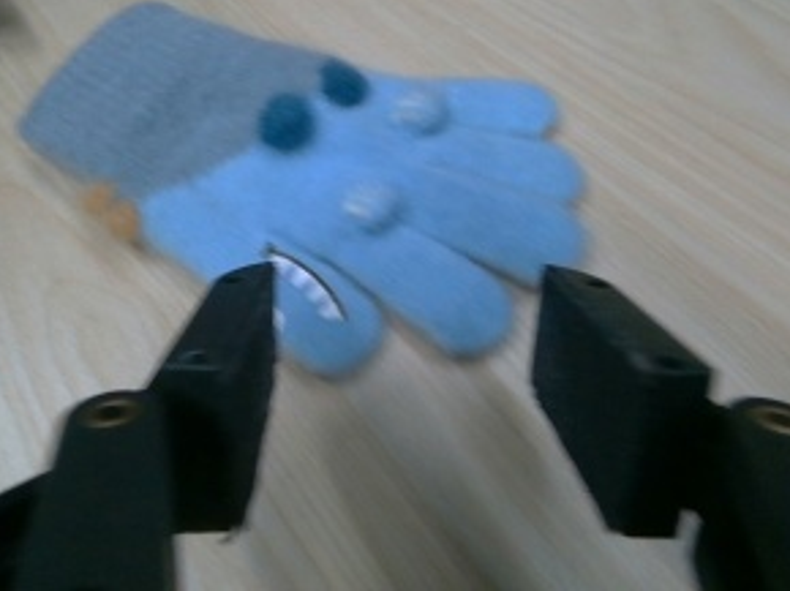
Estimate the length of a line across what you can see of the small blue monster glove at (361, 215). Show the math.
Physical size ≈ 13.2 cm
Opposite edges: (34, 145), (572, 261)
Size in the image = √((572 − 34)² + (261 − 145)²) = 550 px
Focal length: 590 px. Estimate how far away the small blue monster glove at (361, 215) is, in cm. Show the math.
Depth = focal length × physical size ÷ size in the image = 590 × 13.2 ÷ 550 = 14.2 cm
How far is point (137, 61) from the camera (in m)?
0.151
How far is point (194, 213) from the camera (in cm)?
13.7
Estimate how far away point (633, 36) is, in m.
0.163
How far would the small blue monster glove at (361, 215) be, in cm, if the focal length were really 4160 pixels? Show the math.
Depth = focal length × physical size ÷ size in the image = 4160 × 13.2 ÷ 550 = 99.8 cm
